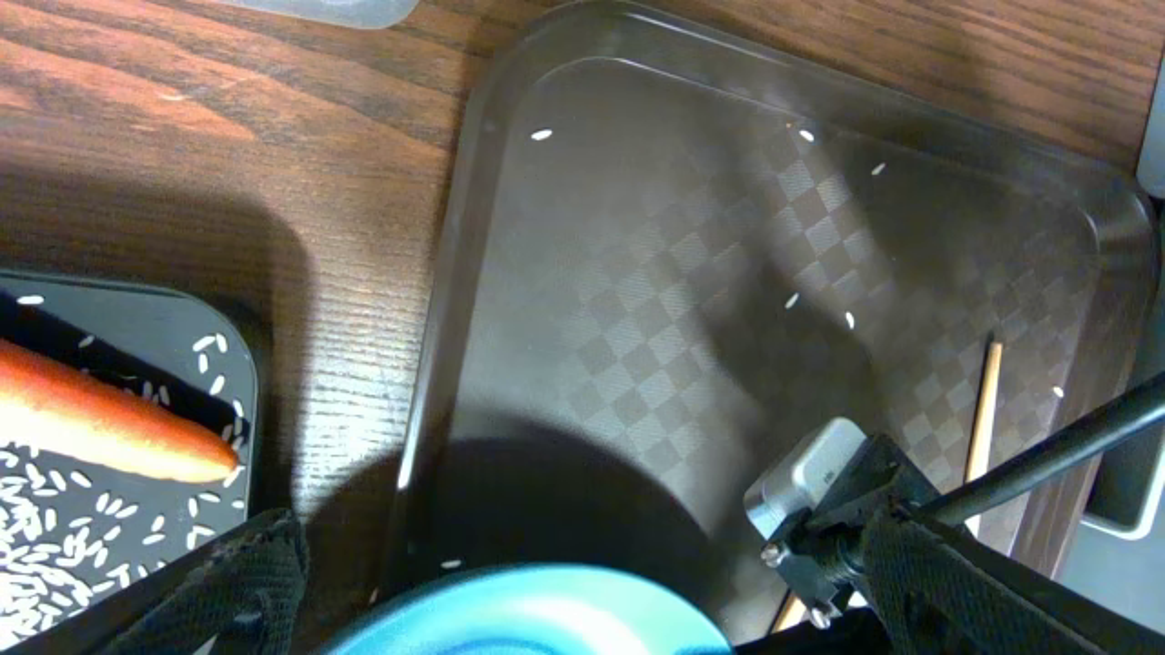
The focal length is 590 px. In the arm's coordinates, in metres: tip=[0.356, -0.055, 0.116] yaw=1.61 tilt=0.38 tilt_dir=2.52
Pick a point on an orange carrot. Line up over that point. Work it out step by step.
Orange carrot: at (110, 410)
Going straight down, the gripper lands at: (503, 370)
Gap right in the image ≈ -0.117 m
Gap up in the image ≈ -0.003 m
Image right, in the arm's axes = (cos(yaw), sin(yaw)) = (cos(1.61), sin(1.61)) = (-0.039, 0.999)
Image up, in the arm's axes = (-sin(yaw), cos(yaw)) = (-0.999, -0.039)
Move = gap right · image right + gap up · image up = -0.117 · (-0.039, 0.999) + (-0.003) · (-0.999, -0.039) = (0.008, -0.117) m
New position = tip + move = (0.356, -0.055) + (0.008, -0.117) = (0.364, -0.172) m
Length of the move = √(0.008² + (-0.117)²) = 0.117 m
Lined up to begin with (within 0.02 m)? 0.117 ≥ 0.02, so no
